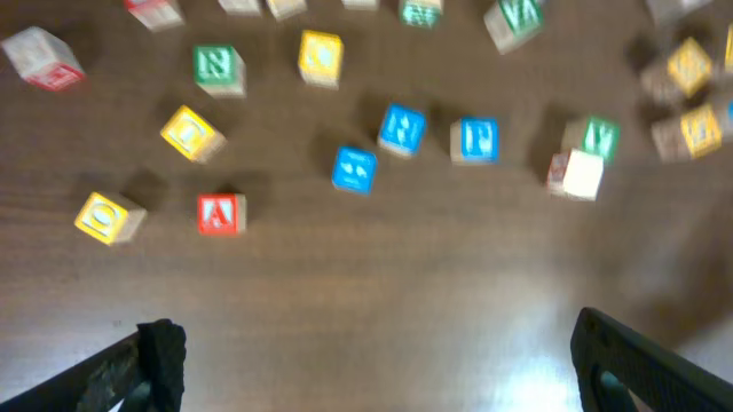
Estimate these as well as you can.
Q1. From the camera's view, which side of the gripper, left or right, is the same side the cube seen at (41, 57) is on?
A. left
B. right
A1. A

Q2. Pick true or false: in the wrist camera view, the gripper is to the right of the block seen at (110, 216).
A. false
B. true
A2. B

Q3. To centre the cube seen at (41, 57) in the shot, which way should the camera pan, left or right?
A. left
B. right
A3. A

